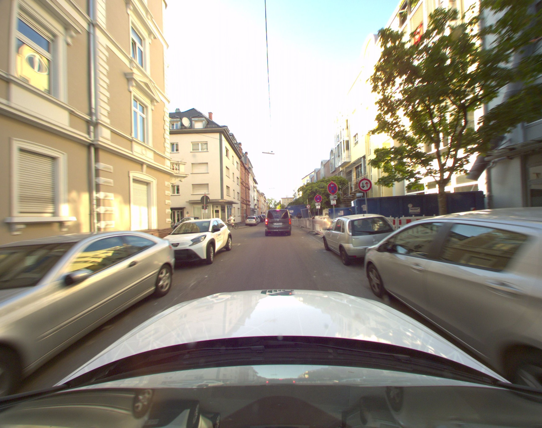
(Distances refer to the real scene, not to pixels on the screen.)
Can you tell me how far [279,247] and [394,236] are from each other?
620 cm

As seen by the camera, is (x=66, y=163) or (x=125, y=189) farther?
(x=125, y=189)

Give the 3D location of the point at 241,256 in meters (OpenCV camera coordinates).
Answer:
(-1.22, 1.61, 7.46)

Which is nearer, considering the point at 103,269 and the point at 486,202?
the point at 103,269

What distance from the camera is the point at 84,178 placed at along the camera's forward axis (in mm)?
7055

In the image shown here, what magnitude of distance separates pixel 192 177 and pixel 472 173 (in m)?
26.0

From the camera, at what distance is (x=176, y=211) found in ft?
94.2

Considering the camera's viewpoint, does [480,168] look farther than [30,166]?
Yes

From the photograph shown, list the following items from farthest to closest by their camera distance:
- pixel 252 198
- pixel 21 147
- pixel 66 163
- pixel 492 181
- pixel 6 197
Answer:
pixel 252 198
pixel 492 181
pixel 66 163
pixel 21 147
pixel 6 197

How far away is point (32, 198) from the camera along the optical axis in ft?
18.6

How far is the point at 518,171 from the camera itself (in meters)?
8.40

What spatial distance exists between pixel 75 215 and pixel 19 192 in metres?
1.57

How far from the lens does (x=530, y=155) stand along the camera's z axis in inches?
319

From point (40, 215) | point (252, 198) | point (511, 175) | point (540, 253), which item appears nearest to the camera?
point (540, 253)

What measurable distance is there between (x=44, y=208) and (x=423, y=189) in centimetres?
1410

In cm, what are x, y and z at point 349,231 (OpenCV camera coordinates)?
(216, 54, 590)

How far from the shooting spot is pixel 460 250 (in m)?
2.19

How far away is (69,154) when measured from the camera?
657 centimetres

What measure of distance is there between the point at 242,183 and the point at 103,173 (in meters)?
32.3

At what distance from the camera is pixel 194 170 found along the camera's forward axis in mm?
26315

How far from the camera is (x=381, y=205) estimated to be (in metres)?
10.1

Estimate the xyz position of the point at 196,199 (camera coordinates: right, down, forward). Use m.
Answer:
(-10.08, -1.68, 26.10)

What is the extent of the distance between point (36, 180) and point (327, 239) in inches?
366
